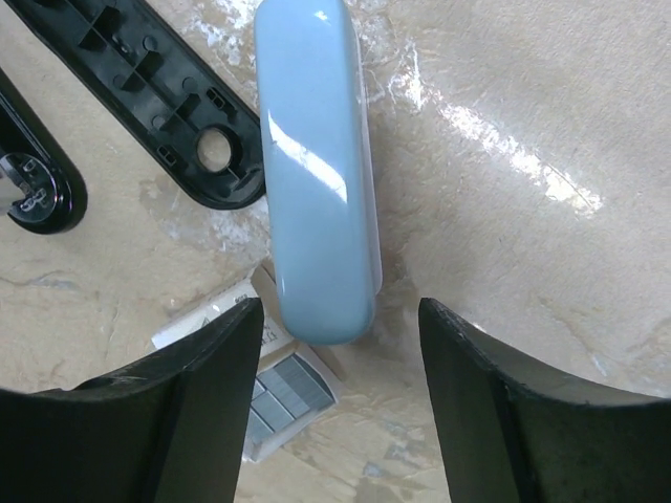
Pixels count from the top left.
which is deeper the point at (192, 437) or the point at (139, 246)
Answer in JSON.
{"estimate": "point at (139, 246)"}
which is deeper the point at (29, 243) or the point at (608, 241)
Answer in JSON.
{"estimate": "point at (29, 243)"}
which is deeper the point at (245, 92) or the point at (298, 486)
Answer in JSON.
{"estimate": "point at (298, 486)"}
Depth estimate for the point at (395, 66), please. I need it in centimeters. Answer in JSON.
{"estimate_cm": 14.8}
